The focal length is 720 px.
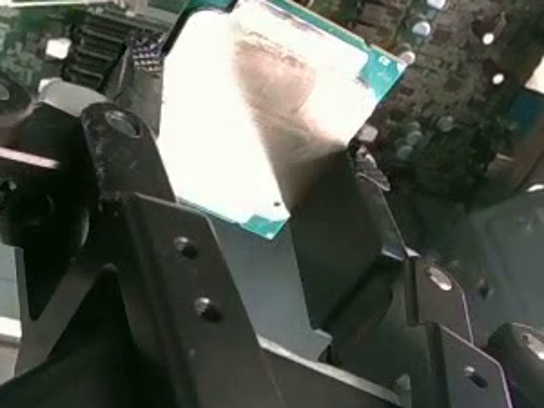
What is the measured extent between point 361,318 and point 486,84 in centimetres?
25.5

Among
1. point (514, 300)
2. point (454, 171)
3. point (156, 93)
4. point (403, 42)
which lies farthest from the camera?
point (454, 171)

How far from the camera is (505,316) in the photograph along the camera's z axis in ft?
0.969

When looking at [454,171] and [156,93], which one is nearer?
[156,93]

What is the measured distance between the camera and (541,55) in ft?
1.027

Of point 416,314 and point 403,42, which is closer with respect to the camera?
point 416,314

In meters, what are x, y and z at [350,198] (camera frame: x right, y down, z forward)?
(0.015, -0.001, 0.140)

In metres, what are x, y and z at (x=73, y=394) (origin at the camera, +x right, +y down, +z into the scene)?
(-0.019, 0.019, 0.069)

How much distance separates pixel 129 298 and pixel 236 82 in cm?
6.8

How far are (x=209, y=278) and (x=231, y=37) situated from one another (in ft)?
0.217

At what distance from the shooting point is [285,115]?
0.144m

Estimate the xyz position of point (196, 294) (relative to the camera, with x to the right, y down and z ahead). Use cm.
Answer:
(-0.8, 1.0, 8.0)

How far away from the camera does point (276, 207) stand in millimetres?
151

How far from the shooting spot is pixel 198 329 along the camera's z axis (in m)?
0.075

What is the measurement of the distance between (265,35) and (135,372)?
8.1 centimetres

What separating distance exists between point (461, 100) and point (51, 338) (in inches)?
11.43

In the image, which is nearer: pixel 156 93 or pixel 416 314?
pixel 416 314

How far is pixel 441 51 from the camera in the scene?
1.103ft

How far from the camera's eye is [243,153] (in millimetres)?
145

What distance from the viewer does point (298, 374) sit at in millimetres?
87

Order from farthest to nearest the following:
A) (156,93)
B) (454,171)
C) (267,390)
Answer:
1. (454,171)
2. (156,93)
3. (267,390)

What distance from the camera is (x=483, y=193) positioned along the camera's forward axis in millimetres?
358
